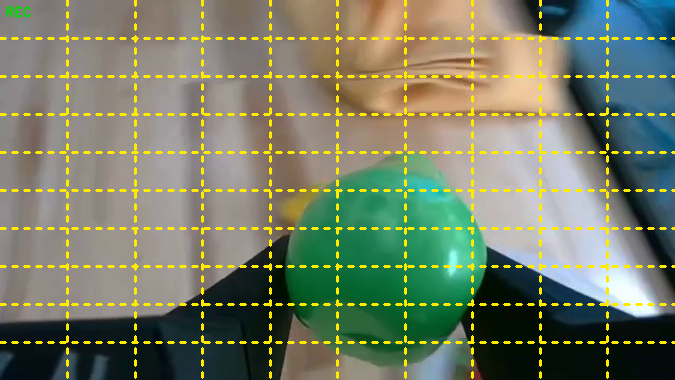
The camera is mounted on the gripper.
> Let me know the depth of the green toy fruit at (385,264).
I'd say 2.8 in.
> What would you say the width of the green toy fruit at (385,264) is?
Somewhere near 1.9 in.
